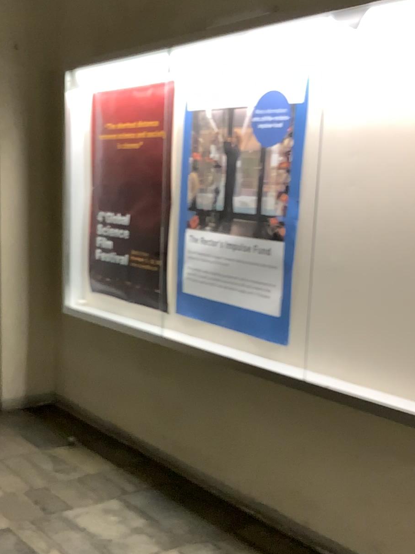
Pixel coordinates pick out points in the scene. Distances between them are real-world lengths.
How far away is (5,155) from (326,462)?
2.87 m

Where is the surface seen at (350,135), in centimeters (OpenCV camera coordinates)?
(54, -54, 288)

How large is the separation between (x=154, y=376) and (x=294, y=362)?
3.70ft

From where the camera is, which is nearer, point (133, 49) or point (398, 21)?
point (398, 21)

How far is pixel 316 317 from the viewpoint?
306 centimetres

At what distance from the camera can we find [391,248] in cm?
276

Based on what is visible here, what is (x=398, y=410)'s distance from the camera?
9.03 feet

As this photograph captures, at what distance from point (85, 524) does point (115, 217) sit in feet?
5.63

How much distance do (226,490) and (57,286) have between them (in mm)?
1956

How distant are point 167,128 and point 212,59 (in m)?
0.49

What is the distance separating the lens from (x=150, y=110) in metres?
3.89

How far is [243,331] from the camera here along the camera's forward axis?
3418 mm

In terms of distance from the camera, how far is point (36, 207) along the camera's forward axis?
15.7 feet

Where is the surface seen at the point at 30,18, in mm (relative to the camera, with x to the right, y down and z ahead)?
(-1110, -1616, 4643)

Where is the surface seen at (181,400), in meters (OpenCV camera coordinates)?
(-0.14, 0.65, 3.86)

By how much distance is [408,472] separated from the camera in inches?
109

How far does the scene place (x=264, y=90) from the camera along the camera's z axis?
10.5ft

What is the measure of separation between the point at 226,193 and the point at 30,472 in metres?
1.80

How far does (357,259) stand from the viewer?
9.45ft
